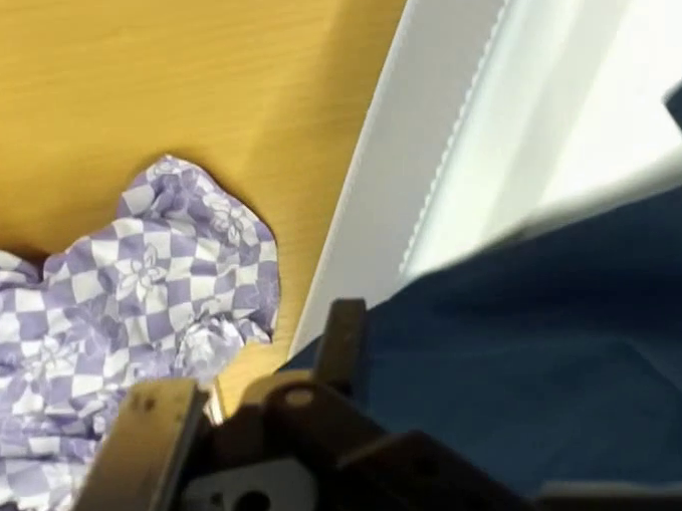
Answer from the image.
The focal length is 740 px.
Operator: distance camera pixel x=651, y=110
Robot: 11 in.
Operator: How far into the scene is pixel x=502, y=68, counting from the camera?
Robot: 10 in.
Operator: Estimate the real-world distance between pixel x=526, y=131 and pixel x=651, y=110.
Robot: 2 in.
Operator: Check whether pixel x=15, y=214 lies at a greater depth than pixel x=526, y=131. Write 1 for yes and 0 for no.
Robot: 1
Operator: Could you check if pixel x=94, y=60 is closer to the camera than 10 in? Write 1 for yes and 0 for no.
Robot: 0
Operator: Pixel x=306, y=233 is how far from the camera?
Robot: 18 in.
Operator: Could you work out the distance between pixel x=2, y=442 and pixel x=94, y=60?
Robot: 8 in.
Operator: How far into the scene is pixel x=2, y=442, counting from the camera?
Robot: 16 in.
